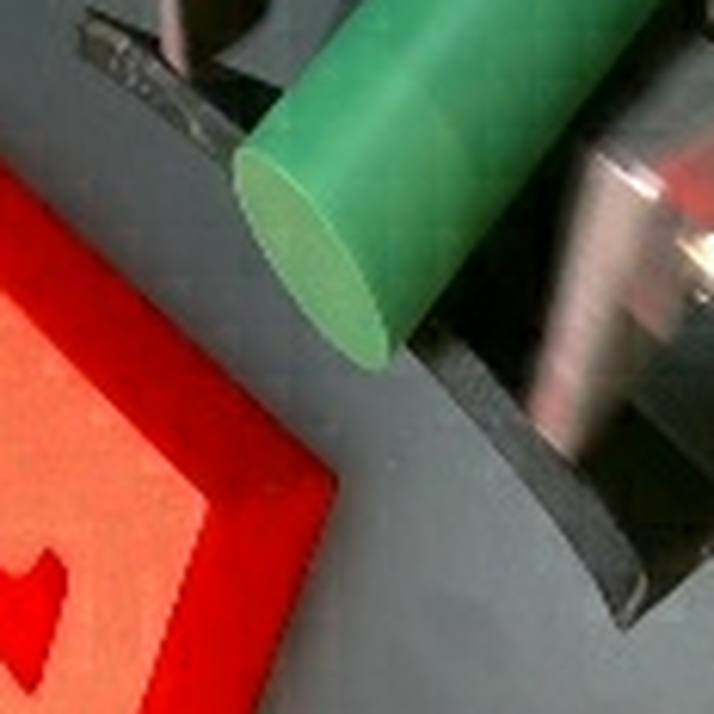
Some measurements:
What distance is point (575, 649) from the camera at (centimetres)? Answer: Approx. 20.1 cm
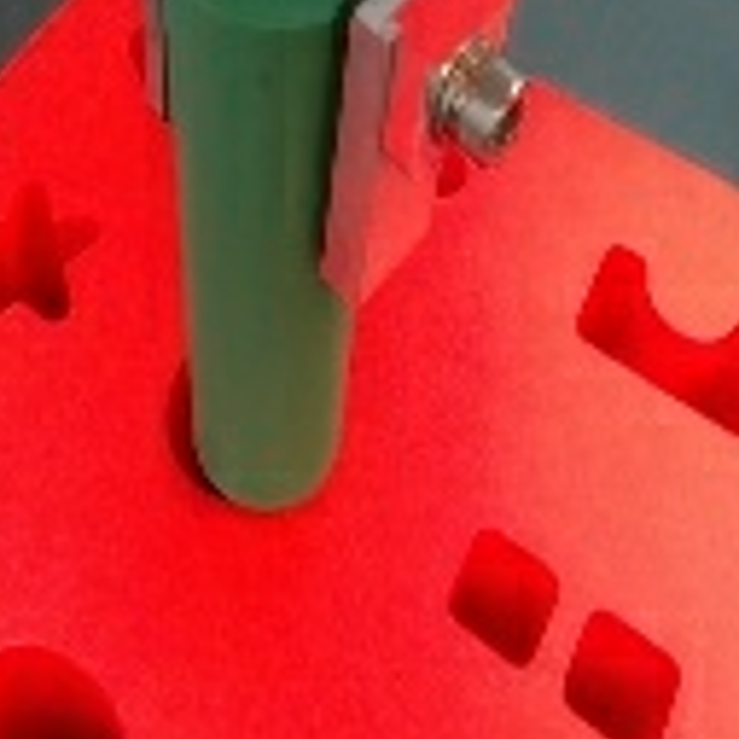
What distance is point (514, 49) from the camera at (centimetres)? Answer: Approx. 34.3 cm
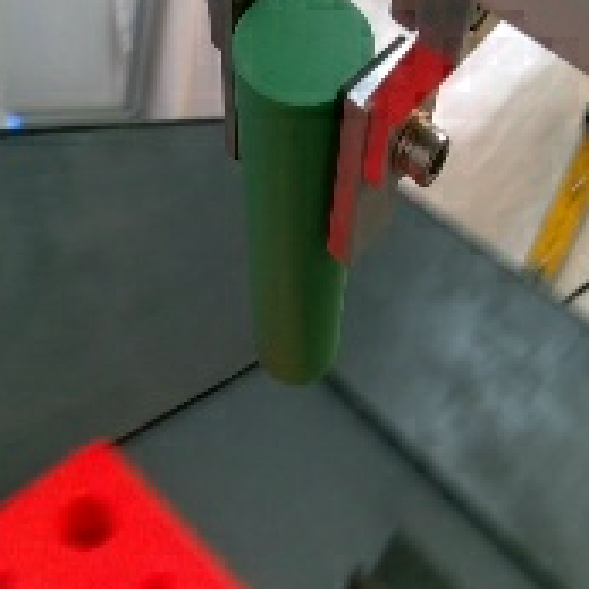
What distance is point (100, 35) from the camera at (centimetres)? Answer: Approx. 101.9 cm
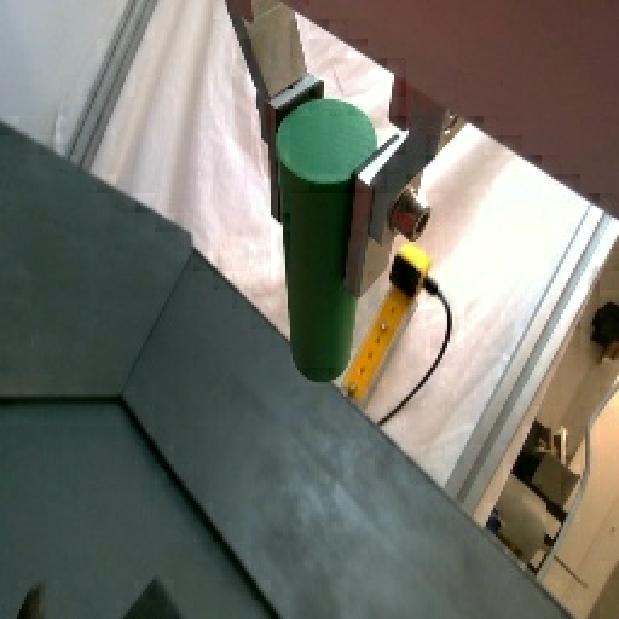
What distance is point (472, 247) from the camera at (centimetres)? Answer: Approx. 55.4 cm
